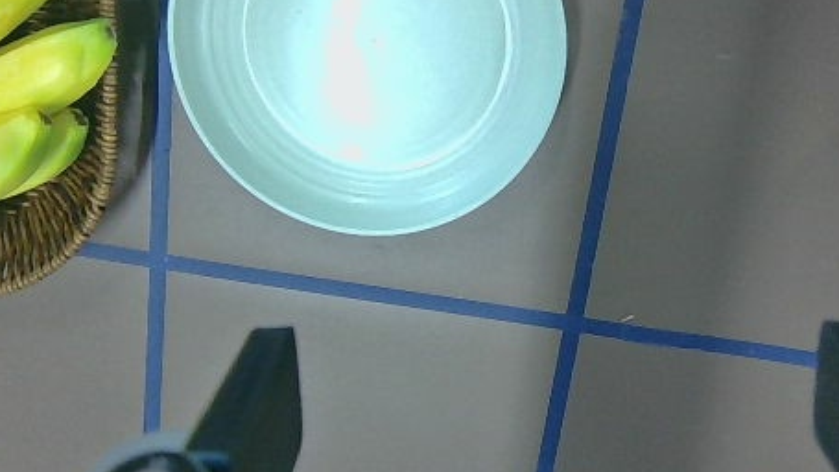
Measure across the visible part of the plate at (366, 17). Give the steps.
Actual span ≈ 19.6 cm
Edges: (168, 35), (565, 35)
Apparent span = 565 - 168 = 397 px
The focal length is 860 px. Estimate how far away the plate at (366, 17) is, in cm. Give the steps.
Distance from the camera = focal length × actual span / apparent span = 860 × 19.6 / 397 = 42.5 cm
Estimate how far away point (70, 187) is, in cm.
45.3
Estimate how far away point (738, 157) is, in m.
0.46
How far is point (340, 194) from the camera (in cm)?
45.6
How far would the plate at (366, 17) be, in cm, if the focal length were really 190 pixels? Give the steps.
Distance from the camera = focal length × actual span / apparent span = 190 × 19.6 / 397 = 9.4 cm
